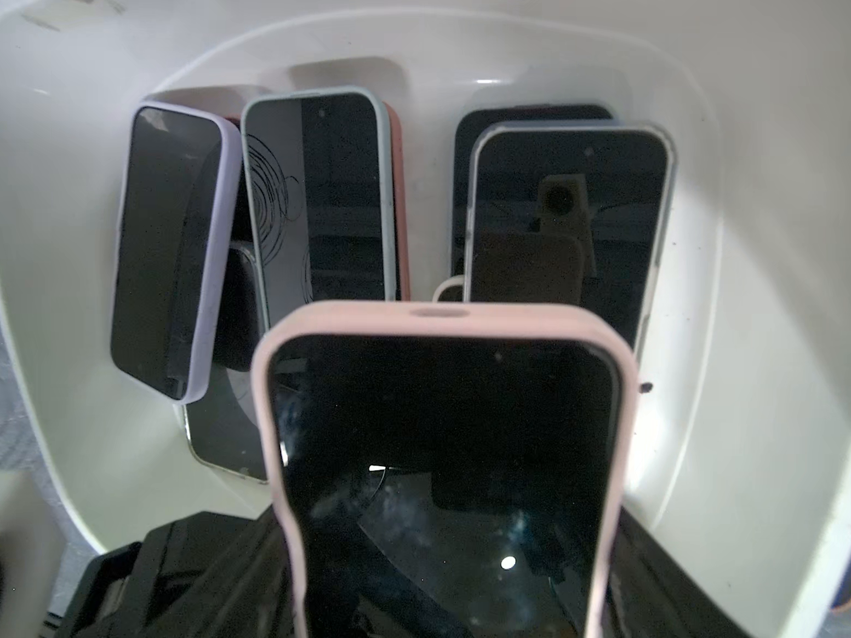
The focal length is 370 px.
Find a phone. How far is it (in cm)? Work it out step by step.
Location: (182, 171)
Edges: (150, 388), (191, 109)
Size in pixels = √((191 − 150)² + (388 − 109)²) = 282 px
Real size ≈ 14.9 cm
Distance from the camera = focal length × real size / size in pixels = 370 × 14.9 / 282 = 19.5 cm
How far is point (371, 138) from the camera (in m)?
0.165
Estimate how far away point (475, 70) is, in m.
0.172
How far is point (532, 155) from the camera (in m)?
0.144
